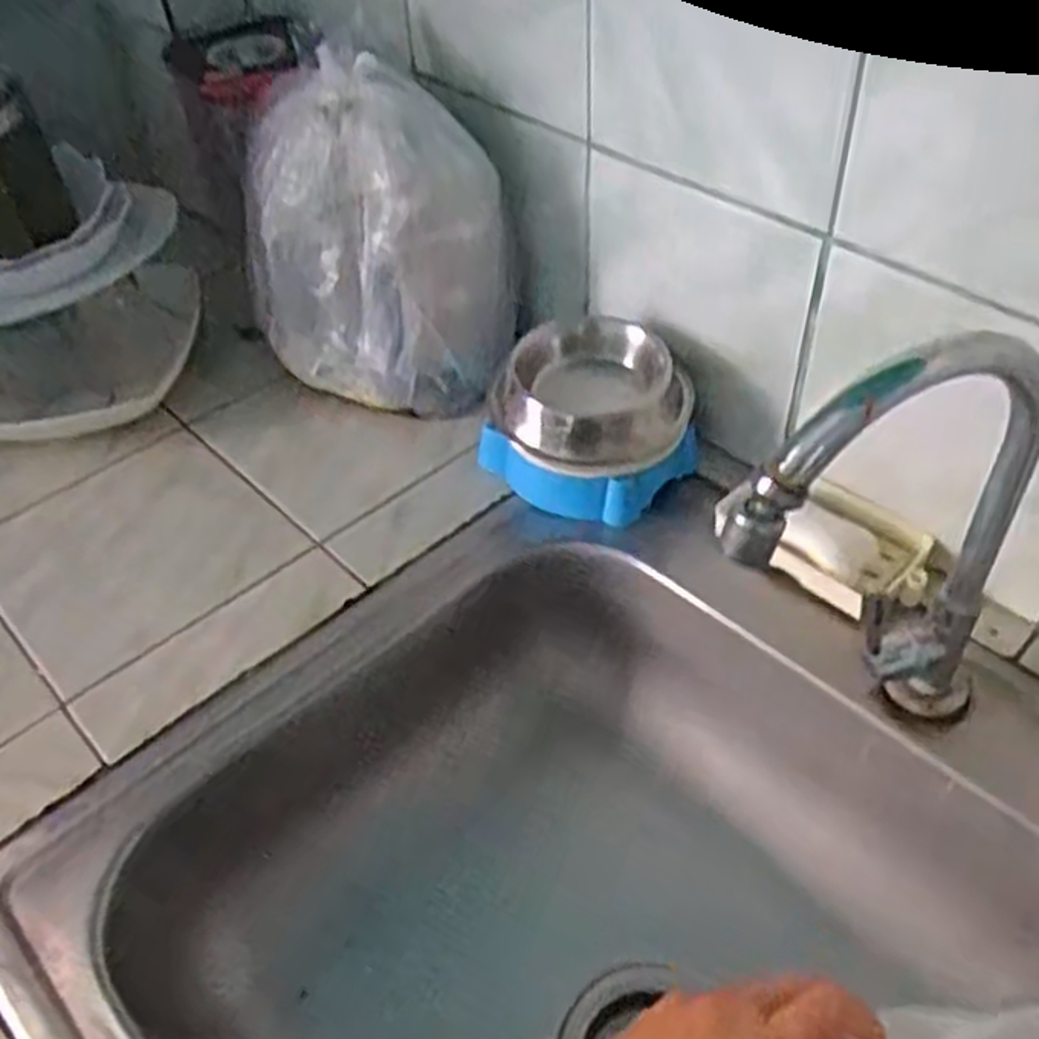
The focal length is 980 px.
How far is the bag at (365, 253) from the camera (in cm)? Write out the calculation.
Opposite edges: (374, 54), (374, 408)
Actual size ≈ 27.7 cm
Size in the image = 408 − 54 = 354 px
Depth = focal length × actual size / size in the image = 980 × 27.7 / 354 = 76.7 cm
